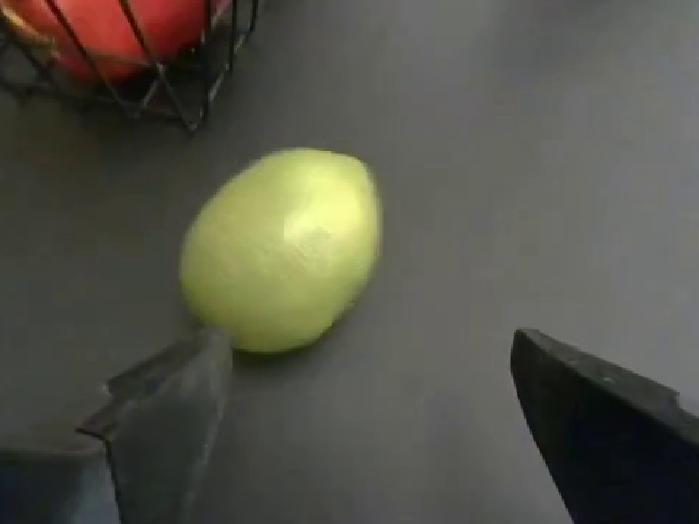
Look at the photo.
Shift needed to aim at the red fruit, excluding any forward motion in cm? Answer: 9.0 centimeters to the left, 7.3 centimeters up.
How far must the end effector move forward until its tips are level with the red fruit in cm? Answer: 8.4 centimeters.
